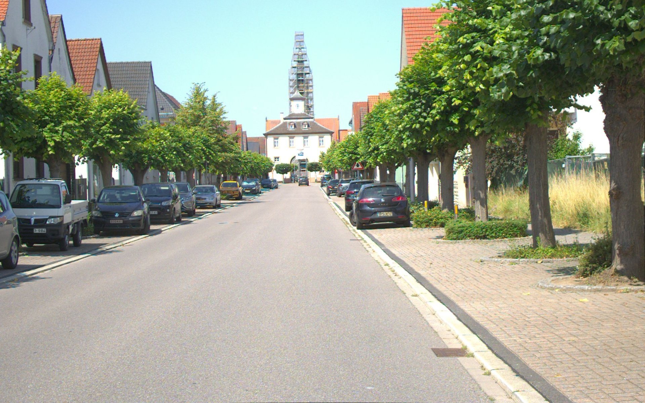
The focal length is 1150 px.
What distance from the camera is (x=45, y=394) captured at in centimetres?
835

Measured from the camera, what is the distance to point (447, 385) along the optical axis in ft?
29.0

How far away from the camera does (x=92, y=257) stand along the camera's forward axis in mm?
25766

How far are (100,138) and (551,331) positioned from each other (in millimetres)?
32912

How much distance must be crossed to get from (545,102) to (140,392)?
12173mm

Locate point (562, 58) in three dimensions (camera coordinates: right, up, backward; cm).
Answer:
(309, 176, -1472)

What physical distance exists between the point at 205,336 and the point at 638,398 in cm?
477

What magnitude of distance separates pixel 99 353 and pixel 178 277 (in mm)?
8345

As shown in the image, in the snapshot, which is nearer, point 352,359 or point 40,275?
point 352,359

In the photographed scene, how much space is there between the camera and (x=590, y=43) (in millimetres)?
13605

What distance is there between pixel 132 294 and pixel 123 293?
24 cm

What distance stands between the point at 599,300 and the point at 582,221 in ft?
57.1

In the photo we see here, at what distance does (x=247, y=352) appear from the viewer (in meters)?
10.3

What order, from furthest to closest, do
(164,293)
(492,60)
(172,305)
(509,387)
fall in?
(492,60) > (164,293) > (172,305) > (509,387)

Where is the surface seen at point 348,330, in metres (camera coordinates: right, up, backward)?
(0.29, -1.35, -11.81)

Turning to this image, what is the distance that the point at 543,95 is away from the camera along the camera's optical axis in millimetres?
15910

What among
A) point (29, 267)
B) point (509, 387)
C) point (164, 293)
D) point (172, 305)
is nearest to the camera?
point (509, 387)

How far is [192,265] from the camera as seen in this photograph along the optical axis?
2119cm

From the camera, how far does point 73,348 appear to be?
1076 cm

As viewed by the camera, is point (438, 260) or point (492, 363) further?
point (438, 260)

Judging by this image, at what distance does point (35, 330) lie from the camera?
12.6m

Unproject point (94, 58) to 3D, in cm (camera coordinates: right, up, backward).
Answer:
(-1159, 705, -5904)

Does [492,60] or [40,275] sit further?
[40,275]
